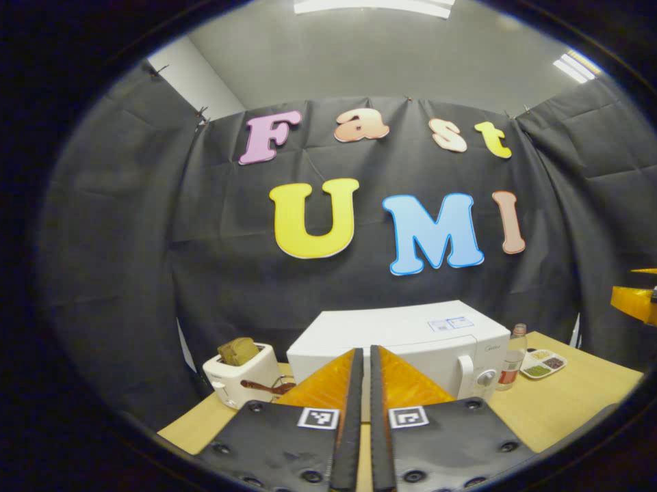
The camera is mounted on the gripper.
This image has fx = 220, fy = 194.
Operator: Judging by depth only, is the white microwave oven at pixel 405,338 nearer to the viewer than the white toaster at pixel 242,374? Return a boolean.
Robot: True
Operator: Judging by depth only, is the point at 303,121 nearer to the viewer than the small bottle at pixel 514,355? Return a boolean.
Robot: False
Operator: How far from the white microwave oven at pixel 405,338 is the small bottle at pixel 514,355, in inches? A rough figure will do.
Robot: Around 12 inches.
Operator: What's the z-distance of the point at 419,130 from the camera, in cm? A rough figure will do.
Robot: Estimated at 85 centimeters.
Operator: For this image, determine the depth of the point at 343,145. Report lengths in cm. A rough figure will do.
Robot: The point at 343,145 sits about 90 centimeters away.
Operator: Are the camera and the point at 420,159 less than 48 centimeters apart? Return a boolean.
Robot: False
